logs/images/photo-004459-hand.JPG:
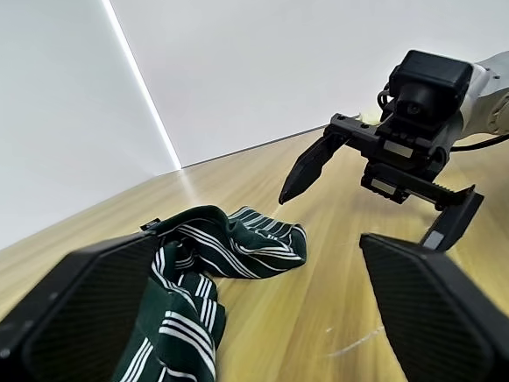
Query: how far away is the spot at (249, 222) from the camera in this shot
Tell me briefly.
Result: Roughly 28.4 centimeters.
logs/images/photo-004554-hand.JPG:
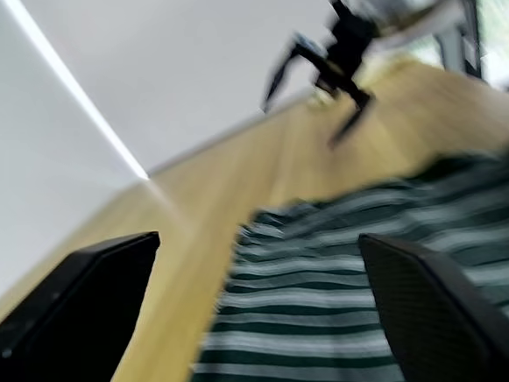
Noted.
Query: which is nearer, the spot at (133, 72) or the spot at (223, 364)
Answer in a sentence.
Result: The closer one is the spot at (223, 364).
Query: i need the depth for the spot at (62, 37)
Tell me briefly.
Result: Looks like 84.3 centimeters.
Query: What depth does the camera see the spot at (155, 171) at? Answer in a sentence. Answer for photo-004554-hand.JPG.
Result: The depth is 101.1 centimeters.
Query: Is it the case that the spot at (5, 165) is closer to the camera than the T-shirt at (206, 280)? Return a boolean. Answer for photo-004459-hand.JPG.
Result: False
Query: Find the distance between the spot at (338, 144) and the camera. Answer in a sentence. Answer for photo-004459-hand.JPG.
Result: I'd estimate 23.5 centimeters.
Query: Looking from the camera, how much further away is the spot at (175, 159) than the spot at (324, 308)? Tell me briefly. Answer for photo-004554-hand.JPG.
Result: Close to 76.5 centimeters.
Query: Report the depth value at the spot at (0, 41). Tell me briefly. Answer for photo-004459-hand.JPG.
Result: Roughly 62.9 centimeters from the viewpoint.
